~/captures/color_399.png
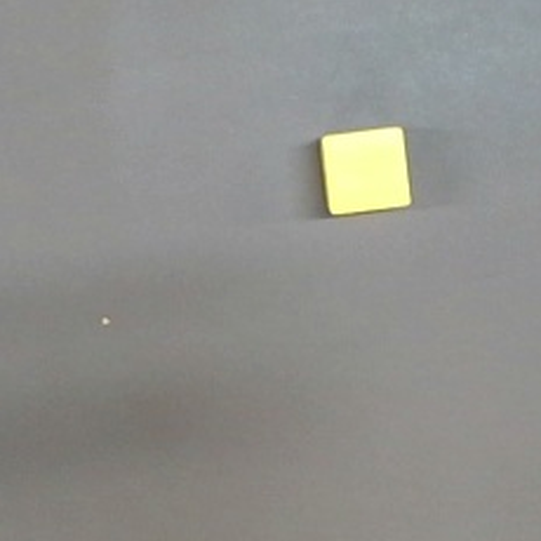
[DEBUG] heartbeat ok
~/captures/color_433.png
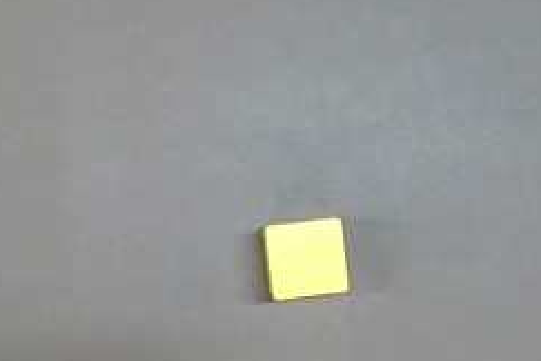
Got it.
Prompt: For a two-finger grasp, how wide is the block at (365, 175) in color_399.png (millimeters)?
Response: 54

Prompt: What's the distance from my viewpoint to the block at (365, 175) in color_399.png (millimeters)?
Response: 570

